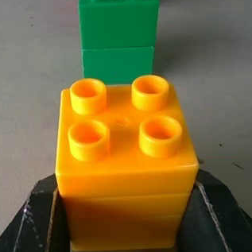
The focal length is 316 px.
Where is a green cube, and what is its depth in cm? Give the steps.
Position in the image: (119, 21)
Opposite edges: (78, 10), (158, 6)
Apparent size = √((158 - 78)² + (10 - 6)²) = 80 px
Physical size ≈ 3.2 cm
Depth = focal length · physical size / apparent size = 316 · 3.2 / 80 = 12.6 cm
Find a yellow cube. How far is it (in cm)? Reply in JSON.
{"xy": [123, 169], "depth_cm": 7.1}
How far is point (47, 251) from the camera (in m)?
0.062
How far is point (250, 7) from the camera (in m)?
0.187
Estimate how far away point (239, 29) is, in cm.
17.2
